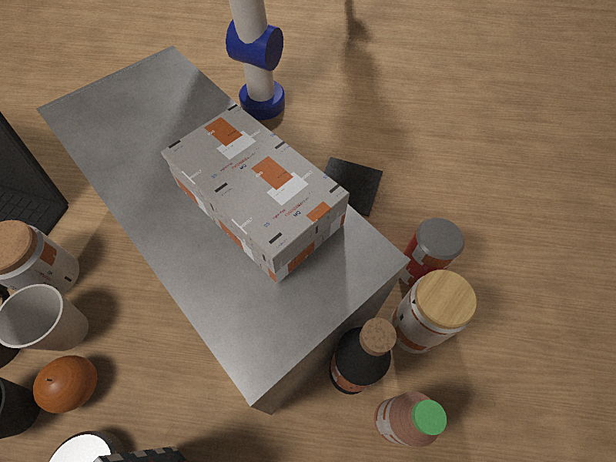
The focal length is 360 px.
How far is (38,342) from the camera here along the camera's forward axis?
448 mm

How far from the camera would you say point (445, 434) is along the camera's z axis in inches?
18.75

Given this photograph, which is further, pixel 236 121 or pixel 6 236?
pixel 6 236

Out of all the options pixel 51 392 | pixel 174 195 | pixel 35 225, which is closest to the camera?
pixel 174 195

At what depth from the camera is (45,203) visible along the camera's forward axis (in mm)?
634

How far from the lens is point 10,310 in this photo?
1.560 ft

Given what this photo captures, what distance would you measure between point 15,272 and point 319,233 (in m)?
0.43

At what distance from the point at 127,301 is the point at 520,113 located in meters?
0.85

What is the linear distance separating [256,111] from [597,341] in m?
0.70

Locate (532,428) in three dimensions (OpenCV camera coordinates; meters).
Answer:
(0.302, 0.266, 0.481)

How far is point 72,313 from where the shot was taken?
0.49 meters

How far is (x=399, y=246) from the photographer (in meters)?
0.61

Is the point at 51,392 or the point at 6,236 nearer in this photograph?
the point at 51,392

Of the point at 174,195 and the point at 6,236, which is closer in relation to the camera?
the point at 174,195

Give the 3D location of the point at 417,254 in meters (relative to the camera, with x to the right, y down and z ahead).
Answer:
(0.152, 0.033, 0.494)

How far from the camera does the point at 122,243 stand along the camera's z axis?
610 mm

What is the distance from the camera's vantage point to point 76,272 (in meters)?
0.57

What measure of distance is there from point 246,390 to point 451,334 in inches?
9.86

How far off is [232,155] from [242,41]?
0.38 metres

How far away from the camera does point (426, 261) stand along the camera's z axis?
48.8cm

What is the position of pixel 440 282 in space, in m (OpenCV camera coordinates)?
(0.157, 0.060, 0.421)

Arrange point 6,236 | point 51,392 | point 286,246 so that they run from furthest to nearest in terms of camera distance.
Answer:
point 6,236, point 51,392, point 286,246

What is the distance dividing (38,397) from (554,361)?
2.293 feet
